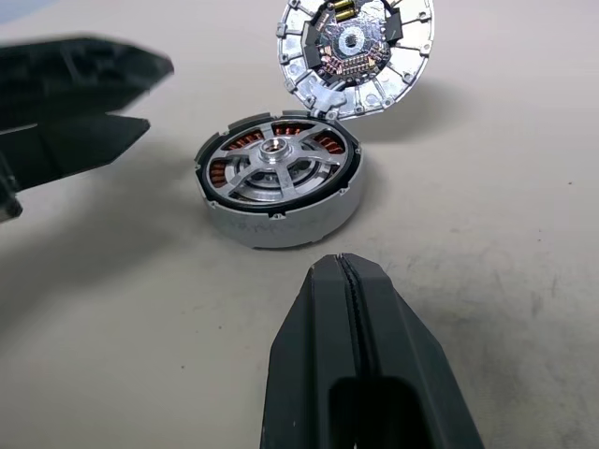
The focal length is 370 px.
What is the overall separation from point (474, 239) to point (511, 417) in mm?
83

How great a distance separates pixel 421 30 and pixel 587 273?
14.8 cm

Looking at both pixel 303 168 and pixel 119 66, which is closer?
pixel 119 66

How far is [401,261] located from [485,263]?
3.9cm

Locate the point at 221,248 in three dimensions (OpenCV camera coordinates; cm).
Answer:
(-3.9, 1.3, 19.8)

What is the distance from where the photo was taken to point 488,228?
0.187 meters

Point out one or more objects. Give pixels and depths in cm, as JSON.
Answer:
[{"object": "lid", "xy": [357, 50], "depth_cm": 21.9}, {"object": "spoked rotor", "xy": [275, 161], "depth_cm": 20.5}, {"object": "motor housing", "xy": [281, 219], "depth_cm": 17.8}]

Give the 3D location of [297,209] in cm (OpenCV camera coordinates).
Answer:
(0.2, -0.7, 18.1)

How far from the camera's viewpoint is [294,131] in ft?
0.757

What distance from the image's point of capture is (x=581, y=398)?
0.428 feet

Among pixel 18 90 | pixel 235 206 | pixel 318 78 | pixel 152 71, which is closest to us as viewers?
pixel 18 90

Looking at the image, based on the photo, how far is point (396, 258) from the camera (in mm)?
181

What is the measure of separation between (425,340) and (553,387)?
106 mm

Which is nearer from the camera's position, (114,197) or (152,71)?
(152,71)

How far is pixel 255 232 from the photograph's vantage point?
0.186 metres

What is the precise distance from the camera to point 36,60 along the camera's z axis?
0.120 metres

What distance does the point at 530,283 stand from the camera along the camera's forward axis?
0.537ft

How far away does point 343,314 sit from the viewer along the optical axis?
69 mm
